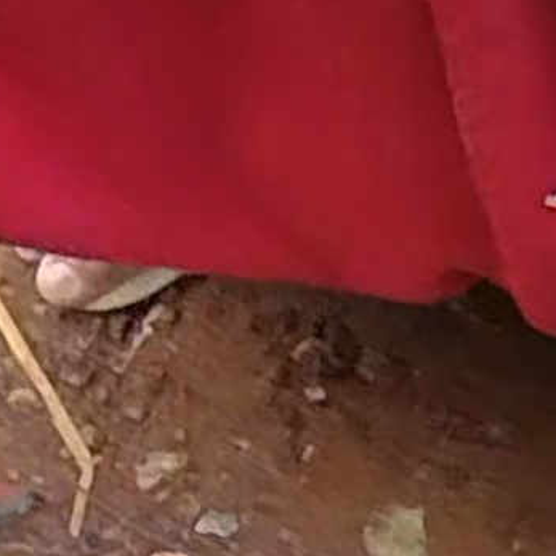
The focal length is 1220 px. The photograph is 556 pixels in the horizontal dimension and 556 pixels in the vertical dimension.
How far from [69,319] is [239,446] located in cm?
10.8

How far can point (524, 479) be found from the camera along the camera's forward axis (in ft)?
1.925

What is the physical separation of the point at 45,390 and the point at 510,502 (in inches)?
9.19

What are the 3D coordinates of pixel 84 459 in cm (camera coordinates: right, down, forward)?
(-9.4, 8.8, 58.6)

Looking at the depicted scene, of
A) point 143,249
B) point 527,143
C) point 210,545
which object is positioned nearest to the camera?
point 527,143

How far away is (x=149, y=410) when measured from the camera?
0.596 meters

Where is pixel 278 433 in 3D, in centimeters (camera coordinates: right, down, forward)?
(0.0, 7.6, 58.9)

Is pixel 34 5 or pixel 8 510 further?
pixel 8 510

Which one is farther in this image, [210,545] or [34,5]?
[210,545]

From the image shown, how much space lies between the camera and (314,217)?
0.265m

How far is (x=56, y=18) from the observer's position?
224 millimetres

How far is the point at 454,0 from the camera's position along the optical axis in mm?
207

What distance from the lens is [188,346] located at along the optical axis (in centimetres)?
60.7

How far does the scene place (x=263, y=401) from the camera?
59.5cm

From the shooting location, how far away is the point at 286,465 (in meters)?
0.584

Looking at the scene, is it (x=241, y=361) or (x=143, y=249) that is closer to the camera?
(x=143, y=249)

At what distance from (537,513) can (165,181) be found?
380 mm

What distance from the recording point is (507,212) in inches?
9.37

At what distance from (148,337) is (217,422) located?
57 millimetres

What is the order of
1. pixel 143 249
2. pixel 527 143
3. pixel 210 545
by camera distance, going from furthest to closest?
pixel 210 545 → pixel 143 249 → pixel 527 143

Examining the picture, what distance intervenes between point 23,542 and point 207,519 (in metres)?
0.088

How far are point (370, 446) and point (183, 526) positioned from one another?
0.098 m

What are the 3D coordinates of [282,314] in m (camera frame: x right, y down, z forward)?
(0.002, 0.019, 0.608)
